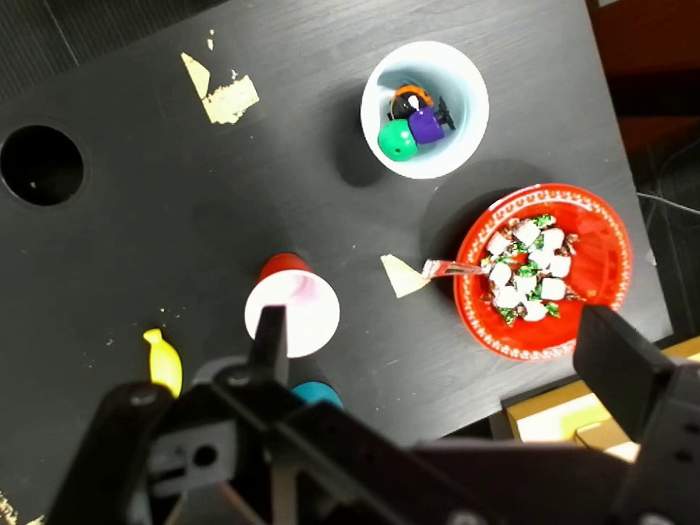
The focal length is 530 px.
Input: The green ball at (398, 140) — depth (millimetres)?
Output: In camera coordinates, the green ball at (398, 140) has a depth of 435 millimetres.
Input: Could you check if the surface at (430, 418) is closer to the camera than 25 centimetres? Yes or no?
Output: No.
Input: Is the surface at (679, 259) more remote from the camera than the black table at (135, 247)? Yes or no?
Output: Yes.
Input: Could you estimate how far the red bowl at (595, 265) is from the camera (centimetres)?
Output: The red bowl at (595, 265) appears at a camera distance of 54.5 centimetres.
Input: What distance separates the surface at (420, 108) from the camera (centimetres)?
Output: The camera sees the surface at (420, 108) at a depth of 44.0 centimetres.
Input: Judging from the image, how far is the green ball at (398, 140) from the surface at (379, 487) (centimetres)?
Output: The distance separating the green ball at (398, 140) and the surface at (379, 487) is roughly 38.3 centimetres.
